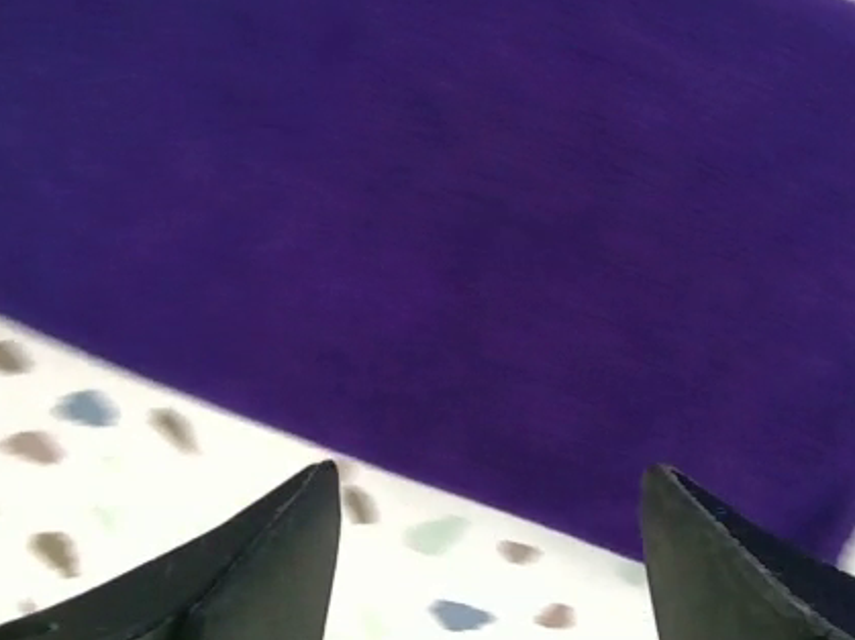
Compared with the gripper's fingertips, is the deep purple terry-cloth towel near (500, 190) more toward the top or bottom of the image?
top
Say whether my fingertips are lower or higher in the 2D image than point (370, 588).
higher
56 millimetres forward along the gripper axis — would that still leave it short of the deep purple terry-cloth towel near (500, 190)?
yep
